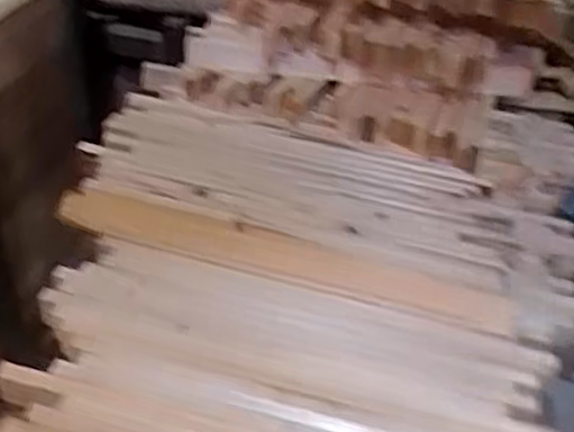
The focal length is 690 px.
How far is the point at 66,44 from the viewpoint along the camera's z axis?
144.9 centimetres

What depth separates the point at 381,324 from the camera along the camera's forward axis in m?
0.752

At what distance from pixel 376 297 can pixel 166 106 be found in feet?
1.507

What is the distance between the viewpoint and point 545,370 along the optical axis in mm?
715

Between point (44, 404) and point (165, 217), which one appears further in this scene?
point (165, 217)

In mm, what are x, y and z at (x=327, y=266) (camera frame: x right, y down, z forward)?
(46, 57, 790)

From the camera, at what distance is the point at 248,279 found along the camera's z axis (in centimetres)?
79.0

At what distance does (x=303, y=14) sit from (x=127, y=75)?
74.9cm

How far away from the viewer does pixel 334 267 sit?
78.8 centimetres

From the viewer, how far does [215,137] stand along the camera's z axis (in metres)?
0.992

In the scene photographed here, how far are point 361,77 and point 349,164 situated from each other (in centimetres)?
17.8

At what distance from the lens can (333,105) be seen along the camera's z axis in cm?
102.5

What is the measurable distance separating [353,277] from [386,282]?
0.038m

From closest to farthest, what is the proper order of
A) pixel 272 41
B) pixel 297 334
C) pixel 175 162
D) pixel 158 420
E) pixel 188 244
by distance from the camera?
pixel 158 420, pixel 297 334, pixel 188 244, pixel 175 162, pixel 272 41

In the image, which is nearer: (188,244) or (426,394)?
(426,394)

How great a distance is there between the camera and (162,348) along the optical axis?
0.706 meters

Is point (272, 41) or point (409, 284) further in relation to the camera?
point (272, 41)

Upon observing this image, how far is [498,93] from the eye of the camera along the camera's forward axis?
1005 millimetres

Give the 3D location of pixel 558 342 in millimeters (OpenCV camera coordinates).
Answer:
(303, 141, 761)

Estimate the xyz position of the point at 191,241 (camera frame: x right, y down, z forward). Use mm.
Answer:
(-112, 30, 813)

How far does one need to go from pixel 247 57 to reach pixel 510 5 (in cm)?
38.4

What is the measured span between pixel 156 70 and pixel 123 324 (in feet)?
1.718

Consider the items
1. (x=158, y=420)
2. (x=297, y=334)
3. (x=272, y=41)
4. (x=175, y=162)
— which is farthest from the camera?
(x=272, y=41)
